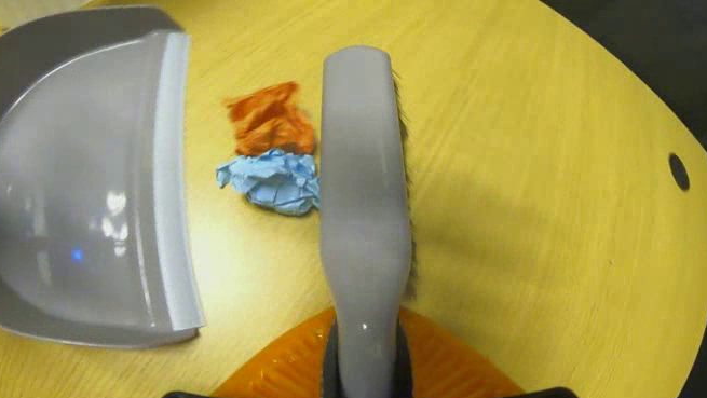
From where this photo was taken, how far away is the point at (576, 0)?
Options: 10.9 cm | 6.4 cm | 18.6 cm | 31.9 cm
31.9 cm

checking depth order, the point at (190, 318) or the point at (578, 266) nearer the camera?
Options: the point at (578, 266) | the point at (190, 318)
the point at (190, 318)

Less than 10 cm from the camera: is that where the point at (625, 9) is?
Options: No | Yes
No

